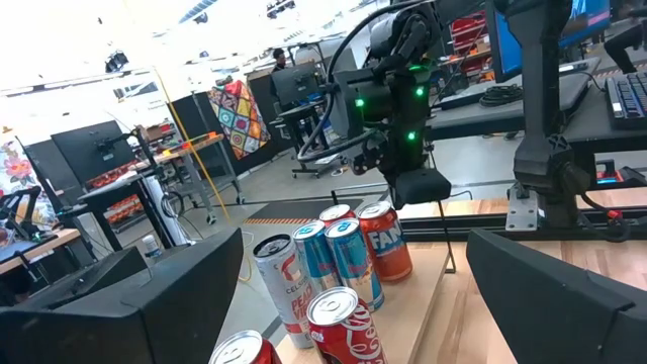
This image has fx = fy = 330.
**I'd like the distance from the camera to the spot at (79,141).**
8.5ft

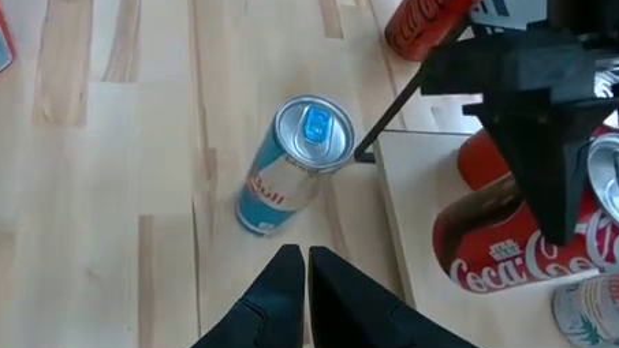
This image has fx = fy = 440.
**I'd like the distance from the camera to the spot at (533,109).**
0.6ft

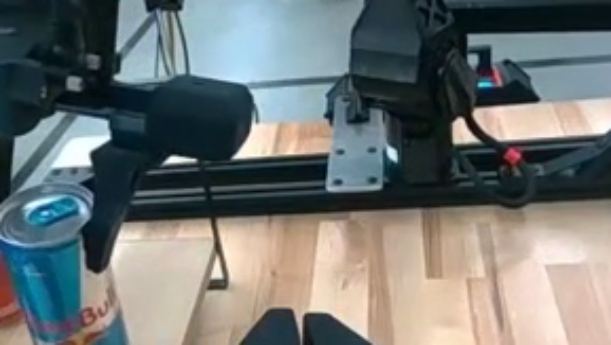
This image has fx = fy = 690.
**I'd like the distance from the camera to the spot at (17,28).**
0.8ft

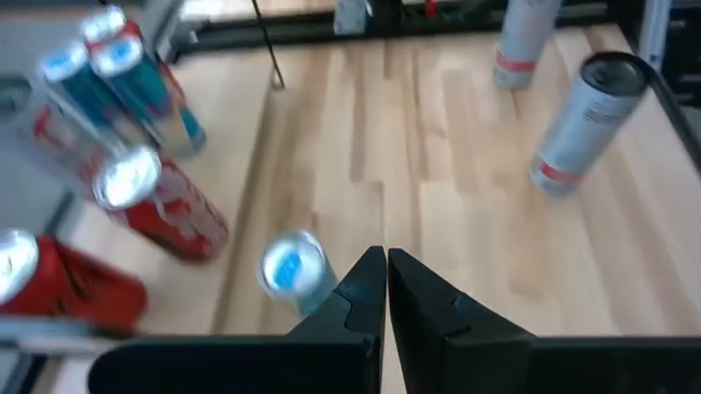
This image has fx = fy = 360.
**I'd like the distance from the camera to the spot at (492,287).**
1.2ft

